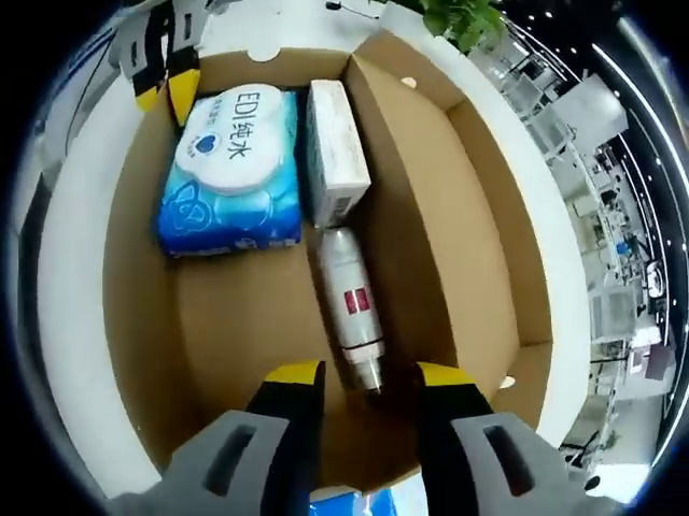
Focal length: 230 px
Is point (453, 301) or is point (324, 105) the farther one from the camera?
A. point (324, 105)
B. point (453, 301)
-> A. point (324, 105)
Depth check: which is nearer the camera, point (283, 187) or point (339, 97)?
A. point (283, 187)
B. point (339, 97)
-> A. point (283, 187)
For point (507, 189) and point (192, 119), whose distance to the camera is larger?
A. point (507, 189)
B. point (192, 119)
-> A. point (507, 189)
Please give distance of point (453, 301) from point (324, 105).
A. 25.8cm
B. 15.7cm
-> B. 15.7cm
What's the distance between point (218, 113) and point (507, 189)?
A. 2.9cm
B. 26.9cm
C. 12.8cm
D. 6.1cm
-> B. 26.9cm
